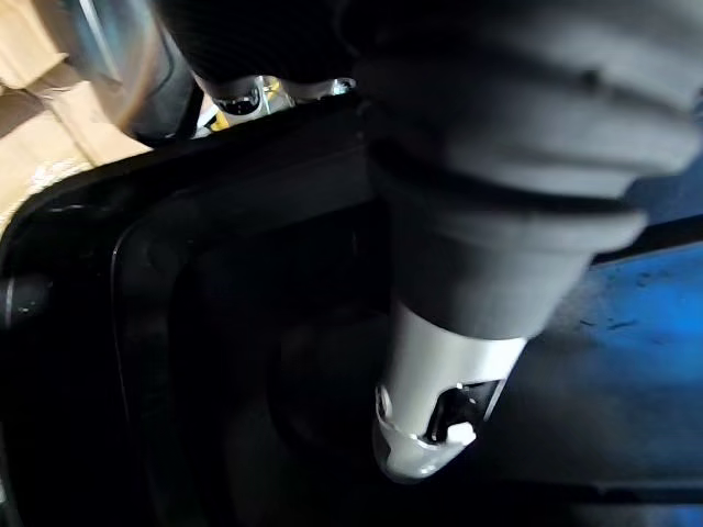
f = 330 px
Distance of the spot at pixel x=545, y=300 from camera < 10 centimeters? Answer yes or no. yes
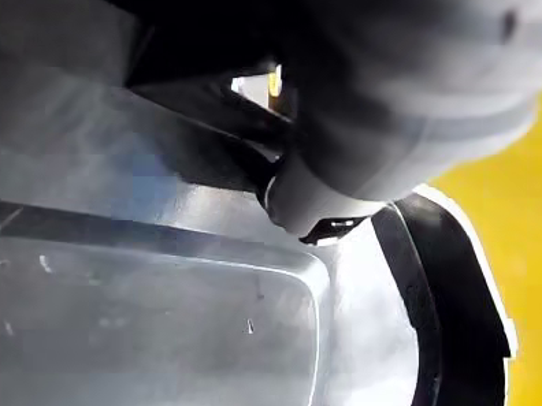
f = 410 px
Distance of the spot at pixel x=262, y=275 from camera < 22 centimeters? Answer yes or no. yes
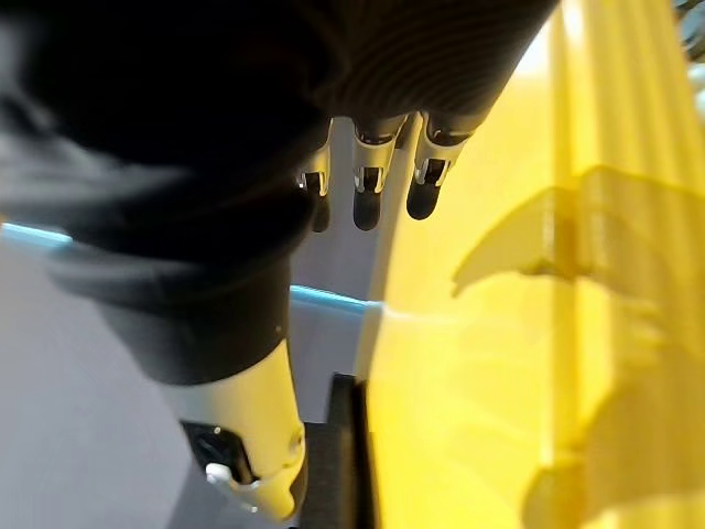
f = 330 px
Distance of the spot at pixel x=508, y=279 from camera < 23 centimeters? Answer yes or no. yes
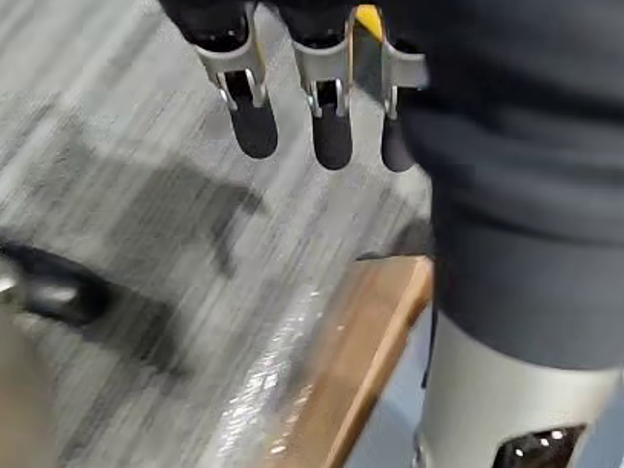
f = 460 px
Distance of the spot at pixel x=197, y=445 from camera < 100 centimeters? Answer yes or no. yes
